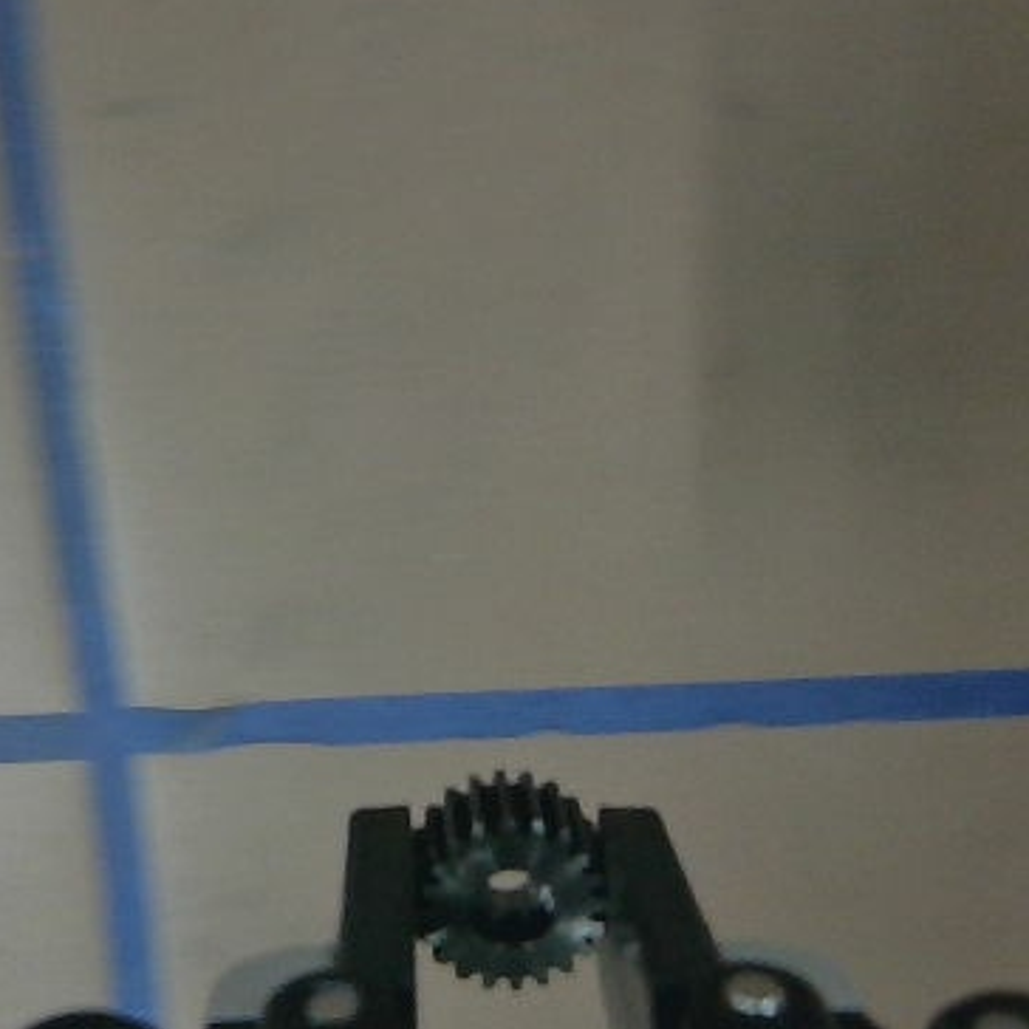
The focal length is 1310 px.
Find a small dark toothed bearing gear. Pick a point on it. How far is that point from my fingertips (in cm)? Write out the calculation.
Where the fingertips would meet: at (506, 900), depth: about 16.0 cm
Small dark toothed bearing gear: at (510, 886), depth: about 15.2 cm
Forward = object depth - fingertip depth = 15.2 - 16.0 = -0.8 cm
Right of the fingertips: about 0.0 cm
Down from the fingertips: about -0.4 cm
Straight-line distance = sqrt(forward^2 + right^2 + down^2) = sqrt((-0.8)^2 + 0.0^2 + (-0.4)^2) = 0.9 cm
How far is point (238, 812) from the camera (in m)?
0.26
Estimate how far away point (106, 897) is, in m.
0.26
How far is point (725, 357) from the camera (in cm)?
24.1
